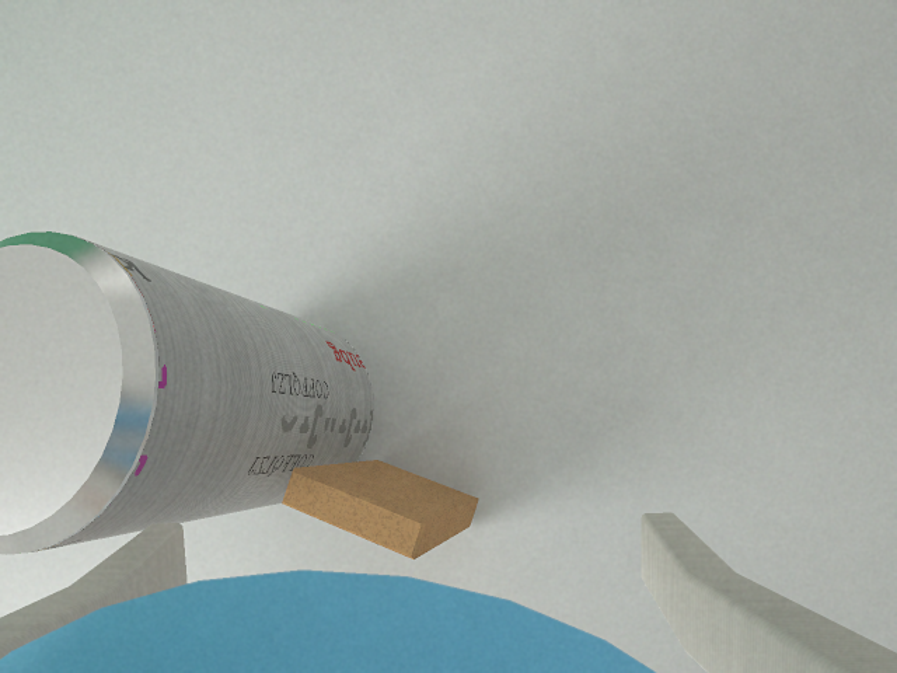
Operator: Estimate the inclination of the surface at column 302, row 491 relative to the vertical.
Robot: Approx. 90 degrees.
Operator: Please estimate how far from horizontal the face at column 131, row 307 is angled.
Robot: Approx. 45 degrees.
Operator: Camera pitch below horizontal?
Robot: Approx. 73 degrees.
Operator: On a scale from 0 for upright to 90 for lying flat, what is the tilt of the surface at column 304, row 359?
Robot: Approx. 0 degrees.
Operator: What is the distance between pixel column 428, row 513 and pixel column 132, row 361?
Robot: Approx. 85 mm.
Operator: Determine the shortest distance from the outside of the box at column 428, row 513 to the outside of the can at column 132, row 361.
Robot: Approx. 5 mm.
